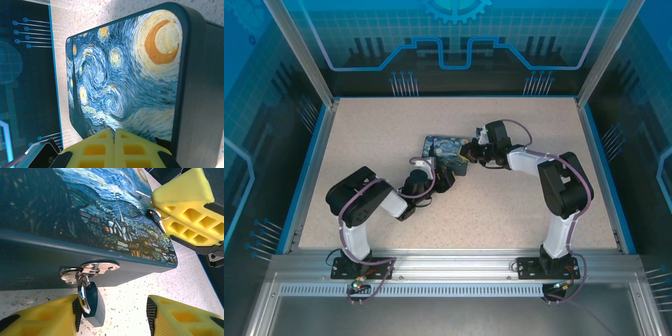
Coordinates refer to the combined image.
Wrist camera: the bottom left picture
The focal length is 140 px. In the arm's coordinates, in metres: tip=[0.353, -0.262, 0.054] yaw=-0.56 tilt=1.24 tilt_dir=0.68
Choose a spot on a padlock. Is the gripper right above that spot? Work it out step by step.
Padlock: pixel (93, 304)
Spot straight below the gripper: (105, 304)
Error right in the image ≈ -0.014 m
Error up in the image ≈ -0.004 m
Image right, in the arm's axes = (cos(yaw), sin(yaw)) = (cos(-0.56), sin(-0.56)) = (0.847, -0.531)
Image up, in the arm's axes = (-sin(yaw), cos(yaw)) = (0.531, 0.847)
Move = error right * image right + error up * image up = -0.014 * (0.847, -0.531) + (-0.004) * (0.531, 0.847) = (-0.014, 0.004) m
Target = tip + move = (0.353, -0.262) + (-0.014, 0.004) = (0.339, -0.258) m
Distance to move = sqrt((-0.014)^2 + 0.004^2) = 0.015 m
Lined up (within 0.02 m)? 0.015 < 0.02, so yes
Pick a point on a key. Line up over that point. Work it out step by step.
Key: pixel (154, 213)
Spot straight below the gripper: (105, 304)
Error right in the image ≈ 0.006 m
Error up in the image ≈ 0.063 m
Image right, in the arm's axes = (cos(yaw), sin(yaw)) = (cos(-0.56), sin(-0.56)) = (0.847, -0.531)
Image up, in the arm's axes = (-sin(yaw), cos(yaw)) = (0.531, 0.847)
Move = error right * image right + error up * image up = 0.006 * (0.847, -0.531) + 0.063 * (0.531, 0.847) = (0.039, 0.050) m
Target = tip + move = (0.353, -0.262) + (0.039, 0.050) = (0.392, -0.212) m
Distance to move = sqrt(0.039^2 + 0.050^2) = 0.063 m
Already lined up (within 0.02 m)? 0.063 >= 0.02, so no
